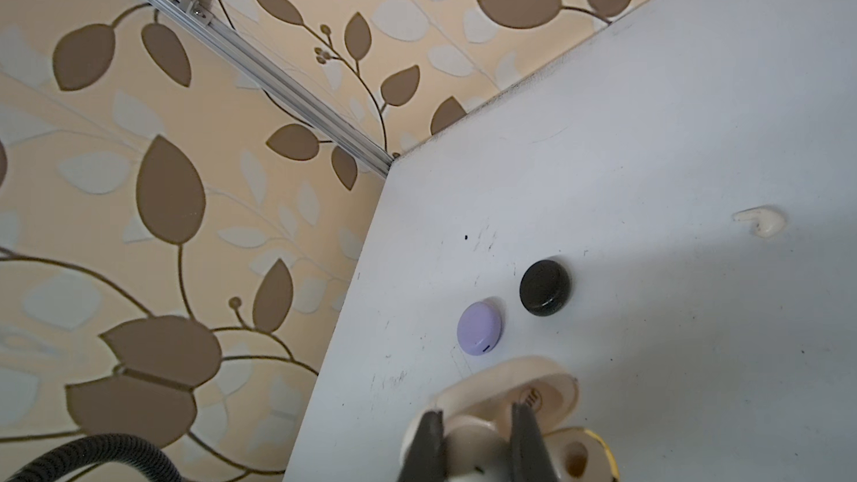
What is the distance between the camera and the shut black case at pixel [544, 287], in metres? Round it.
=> Roughly 0.35 m.
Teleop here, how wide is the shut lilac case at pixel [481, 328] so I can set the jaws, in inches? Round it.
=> Approximately 2 in.
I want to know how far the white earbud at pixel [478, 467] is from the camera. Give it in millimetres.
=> Maybe 90 mm.
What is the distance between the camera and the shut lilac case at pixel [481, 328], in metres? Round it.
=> 0.38 m or so.
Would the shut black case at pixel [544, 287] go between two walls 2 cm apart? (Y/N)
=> N
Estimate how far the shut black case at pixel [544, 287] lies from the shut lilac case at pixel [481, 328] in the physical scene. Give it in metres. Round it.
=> Close to 0.08 m.
